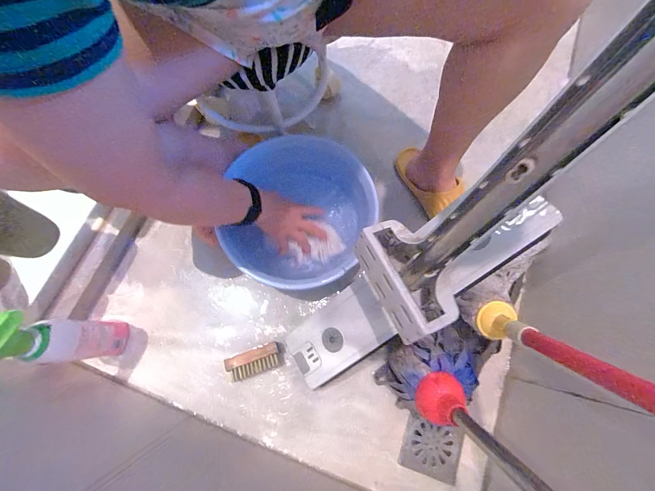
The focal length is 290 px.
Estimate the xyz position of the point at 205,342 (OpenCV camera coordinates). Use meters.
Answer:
(-0.227, 0.181, 0.542)

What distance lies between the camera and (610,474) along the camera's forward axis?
324mm

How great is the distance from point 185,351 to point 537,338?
1.807 feet

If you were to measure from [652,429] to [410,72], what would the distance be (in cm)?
75.7

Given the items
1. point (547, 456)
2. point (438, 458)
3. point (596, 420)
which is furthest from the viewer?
point (438, 458)

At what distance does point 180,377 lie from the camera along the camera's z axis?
0.52 meters

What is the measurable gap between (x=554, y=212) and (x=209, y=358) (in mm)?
580

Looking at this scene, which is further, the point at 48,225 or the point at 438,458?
the point at 438,458

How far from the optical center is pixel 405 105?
0.69 metres

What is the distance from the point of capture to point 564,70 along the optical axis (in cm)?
71.1

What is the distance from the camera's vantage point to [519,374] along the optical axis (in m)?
0.51

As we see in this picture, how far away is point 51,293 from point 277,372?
41.5cm

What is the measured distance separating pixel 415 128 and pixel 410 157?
100 millimetres

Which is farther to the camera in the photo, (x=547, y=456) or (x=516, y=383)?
(x=516, y=383)

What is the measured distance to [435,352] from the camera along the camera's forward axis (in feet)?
1.59

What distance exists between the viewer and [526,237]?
14.20 inches

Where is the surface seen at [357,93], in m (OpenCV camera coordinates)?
(0.072, -0.364, 0.694)

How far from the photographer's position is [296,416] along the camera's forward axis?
502mm

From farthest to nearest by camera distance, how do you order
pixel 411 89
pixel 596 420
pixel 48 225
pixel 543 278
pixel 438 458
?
1. pixel 411 89
2. pixel 543 278
3. pixel 438 458
4. pixel 48 225
5. pixel 596 420

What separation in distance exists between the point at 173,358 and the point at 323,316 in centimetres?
29.0

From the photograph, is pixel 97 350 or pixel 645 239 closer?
pixel 645 239

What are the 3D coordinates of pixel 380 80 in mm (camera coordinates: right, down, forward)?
(128, -401, 706)

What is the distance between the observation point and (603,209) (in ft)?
1.54
